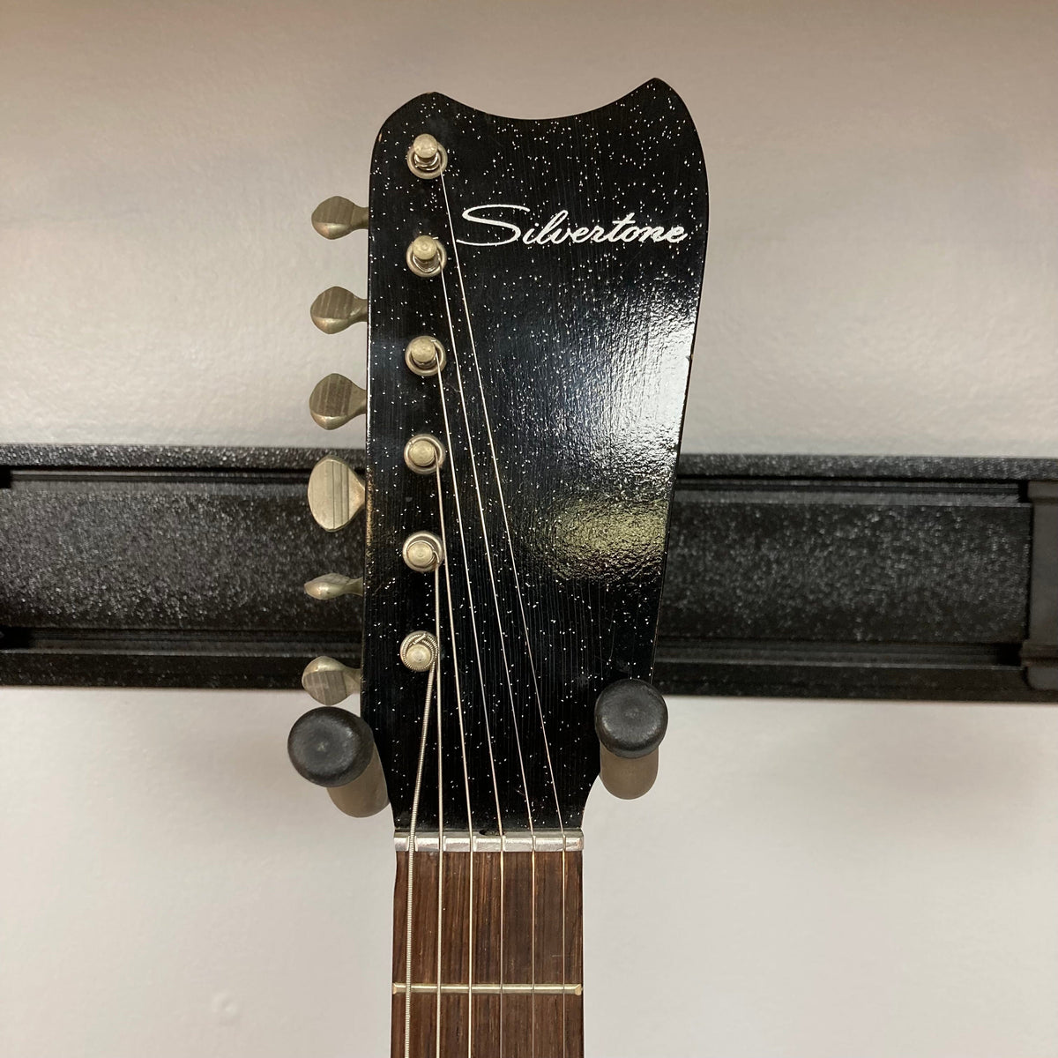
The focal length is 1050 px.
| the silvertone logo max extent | 50 mm. |
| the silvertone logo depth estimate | 238 mm. |
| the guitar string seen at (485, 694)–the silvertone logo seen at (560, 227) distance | 109 mm. |
